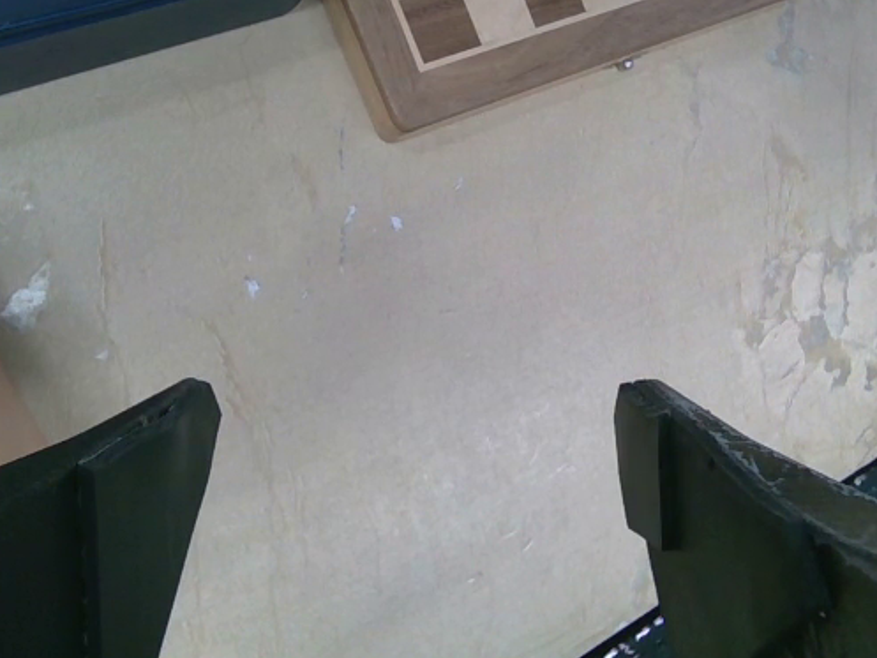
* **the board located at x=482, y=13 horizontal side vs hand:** right
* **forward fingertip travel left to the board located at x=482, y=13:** 0.240 meters
